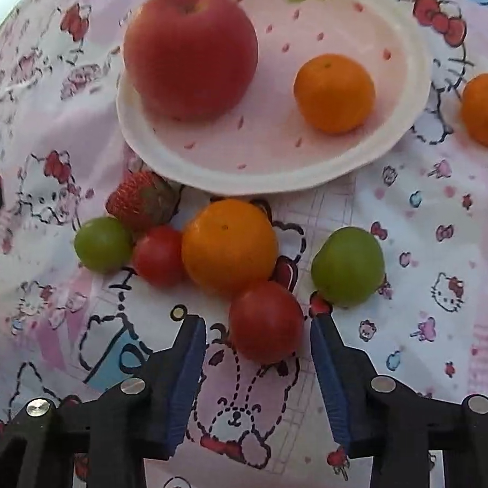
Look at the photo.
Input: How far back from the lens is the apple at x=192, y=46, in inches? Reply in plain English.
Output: The z-distance from the camera to the apple at x=192, y=46 is 5.7 in.
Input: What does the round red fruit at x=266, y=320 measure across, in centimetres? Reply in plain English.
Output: Edge to edge, the round red fruit at x=266, y=320 spans 3.1 cm.
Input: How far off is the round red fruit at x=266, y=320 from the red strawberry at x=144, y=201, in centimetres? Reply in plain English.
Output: Taking depth into account, the red strawberry at x=144, y=201 and the round red fruit at x=266, y=320 are 8.5 cm apart.
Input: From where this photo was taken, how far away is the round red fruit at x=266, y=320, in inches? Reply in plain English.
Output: Along the camera's viewing axis, the round red fruit at x=266, y=320 is 4.9 in out.
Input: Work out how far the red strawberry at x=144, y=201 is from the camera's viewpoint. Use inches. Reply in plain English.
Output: The red strawberry at x=144, y=201 is at a depth of 6.2 in.
